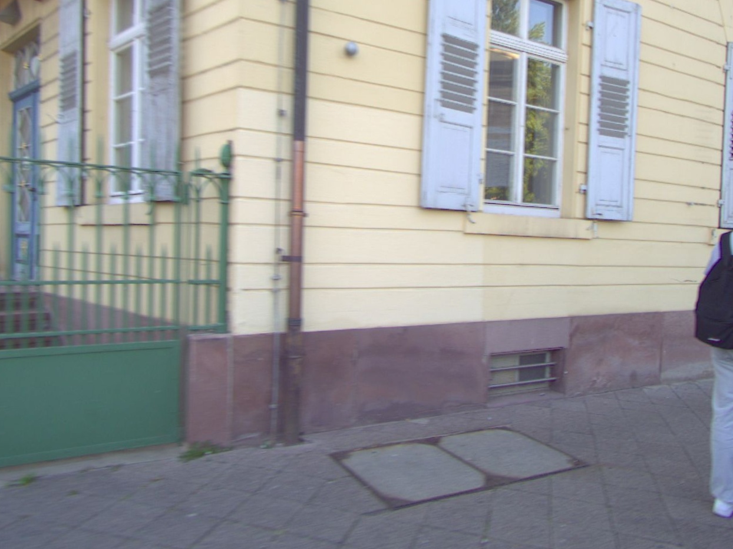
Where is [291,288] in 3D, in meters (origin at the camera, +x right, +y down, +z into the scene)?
(-0.50, 0.09, 3.93)

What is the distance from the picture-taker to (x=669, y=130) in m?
6.06

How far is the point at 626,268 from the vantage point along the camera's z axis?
19.2 ft

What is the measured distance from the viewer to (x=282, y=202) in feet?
13.1

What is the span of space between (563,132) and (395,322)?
8.41ft

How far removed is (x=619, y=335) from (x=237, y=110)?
4.27 metres

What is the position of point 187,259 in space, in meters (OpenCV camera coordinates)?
(-1.29, -0.11, 4.21)

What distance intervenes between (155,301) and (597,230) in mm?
4087

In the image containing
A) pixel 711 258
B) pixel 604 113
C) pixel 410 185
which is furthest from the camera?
pixel 604 113

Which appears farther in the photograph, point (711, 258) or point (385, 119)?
point (385, 119)

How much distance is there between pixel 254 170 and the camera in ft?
12.7

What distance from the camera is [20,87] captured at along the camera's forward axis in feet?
23.3

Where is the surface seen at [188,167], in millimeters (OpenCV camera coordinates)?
(-1151, -665, 3757)

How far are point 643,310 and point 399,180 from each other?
319cm

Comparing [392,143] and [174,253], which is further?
[392,143]

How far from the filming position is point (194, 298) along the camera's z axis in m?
4.09

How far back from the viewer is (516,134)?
520 cm

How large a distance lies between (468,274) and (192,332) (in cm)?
228

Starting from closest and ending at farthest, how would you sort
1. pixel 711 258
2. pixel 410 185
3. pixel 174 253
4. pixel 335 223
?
pixel 711 258, pixel 174 253, pixel 335 223, pixel 410 185

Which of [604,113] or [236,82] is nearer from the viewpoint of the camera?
[236,82]

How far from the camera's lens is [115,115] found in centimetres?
562

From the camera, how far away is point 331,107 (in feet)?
13.5

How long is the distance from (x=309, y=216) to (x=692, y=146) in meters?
4.63
